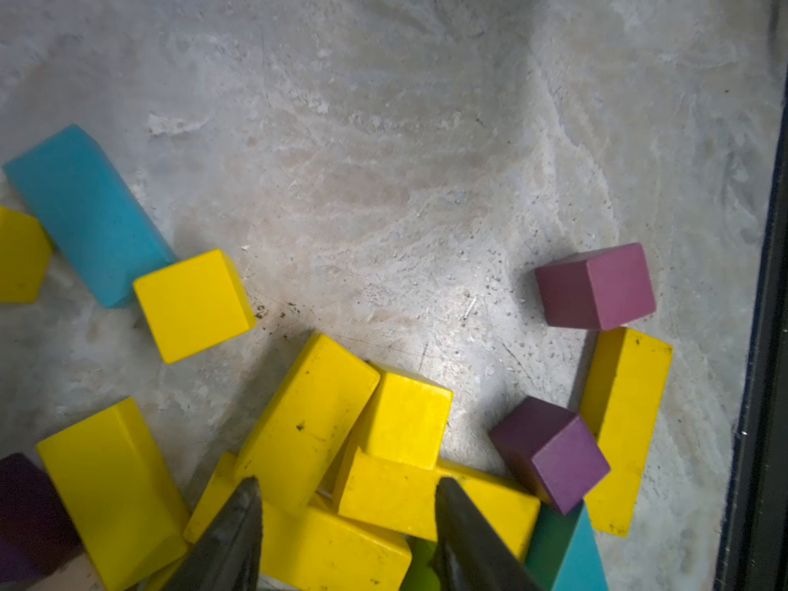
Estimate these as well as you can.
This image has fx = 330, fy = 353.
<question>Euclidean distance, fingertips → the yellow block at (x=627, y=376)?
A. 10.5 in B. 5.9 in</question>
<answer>B</answer>
